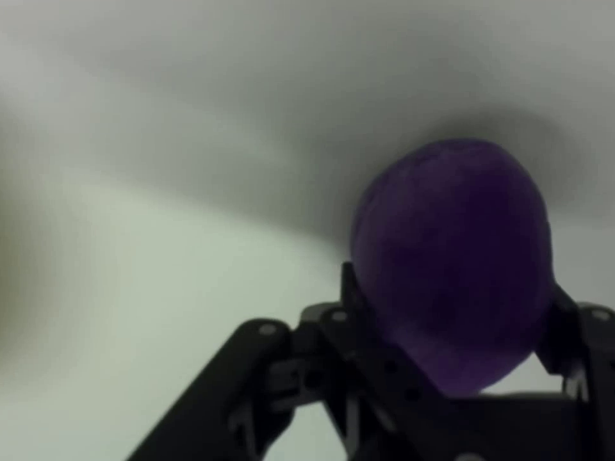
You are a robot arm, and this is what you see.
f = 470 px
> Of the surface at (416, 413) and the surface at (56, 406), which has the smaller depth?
surface at (416, 413)
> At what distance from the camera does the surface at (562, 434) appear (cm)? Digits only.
8.3
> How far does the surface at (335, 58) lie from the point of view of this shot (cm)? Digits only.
14.7
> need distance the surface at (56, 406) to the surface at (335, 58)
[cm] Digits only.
19.1
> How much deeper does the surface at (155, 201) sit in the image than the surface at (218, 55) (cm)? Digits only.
2.3
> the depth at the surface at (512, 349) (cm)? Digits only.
12.7
